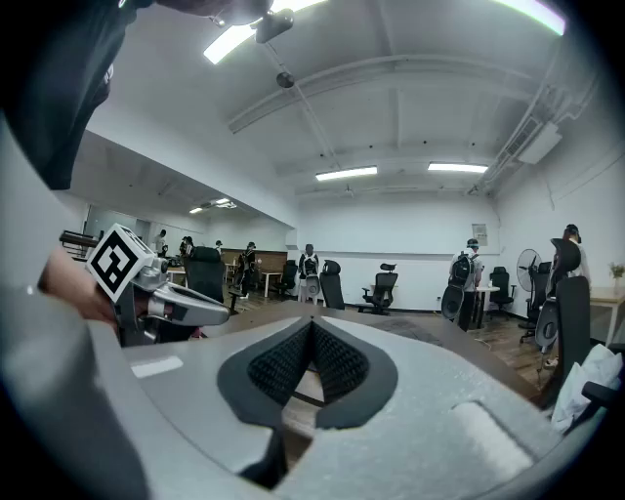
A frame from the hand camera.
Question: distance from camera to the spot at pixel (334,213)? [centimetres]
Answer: 411.0 cm, roughly.

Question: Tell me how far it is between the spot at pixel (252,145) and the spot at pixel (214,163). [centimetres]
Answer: 108.4 cm or so.

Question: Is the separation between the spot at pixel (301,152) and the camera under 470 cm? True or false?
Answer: True.

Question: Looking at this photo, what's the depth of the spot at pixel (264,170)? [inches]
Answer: It's roughly 122.1 in from the lens.

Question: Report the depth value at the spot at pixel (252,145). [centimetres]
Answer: Roughly 267.4 cm from the viewpoint.

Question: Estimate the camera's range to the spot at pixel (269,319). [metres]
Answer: It's about 0.721 m away.

